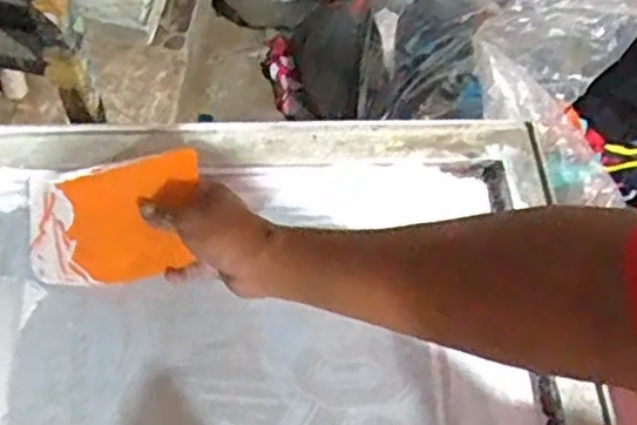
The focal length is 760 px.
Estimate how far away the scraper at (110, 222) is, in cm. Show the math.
Edge pixels: (29, 213), (197, 179)
Physical span ≈ 13.6 cm
Span in the image = √((197 - 29)² + (213 - 179)²) = 171 px
Depth = focal length × physical span / span in the image = 760 × 13.6 / 171 = 60.4 cm
